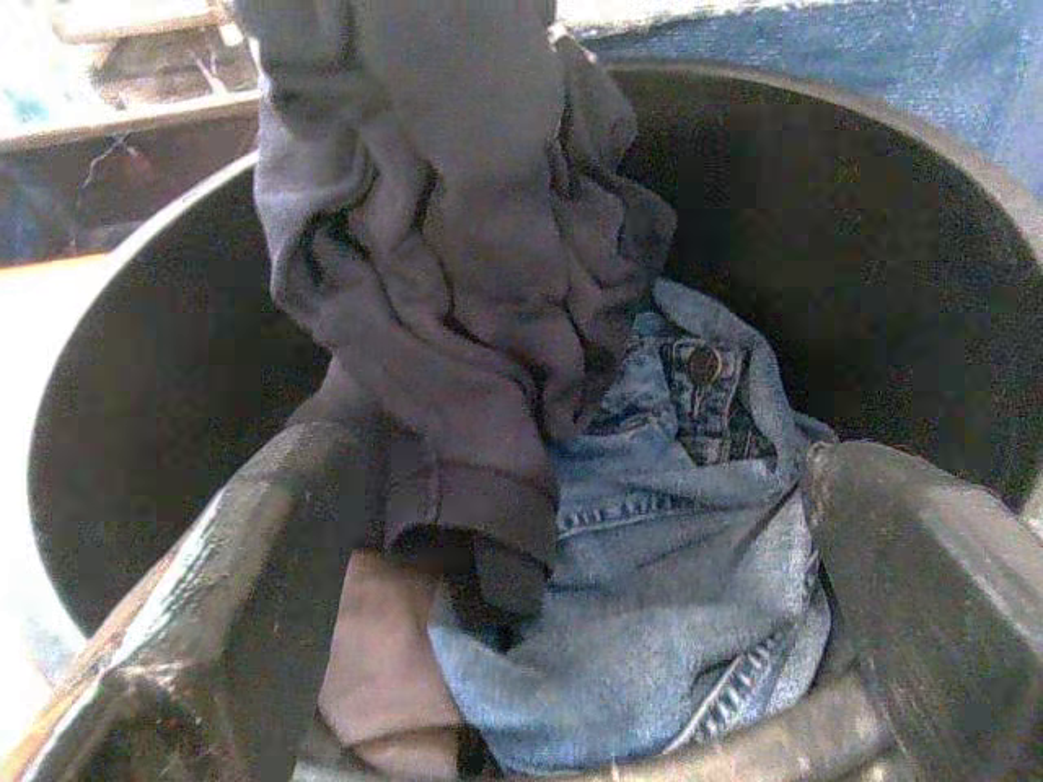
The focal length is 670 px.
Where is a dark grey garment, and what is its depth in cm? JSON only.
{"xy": [465, 248], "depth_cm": 25.2}
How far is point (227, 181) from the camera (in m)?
0.272
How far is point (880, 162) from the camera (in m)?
0.241
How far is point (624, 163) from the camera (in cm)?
32.6
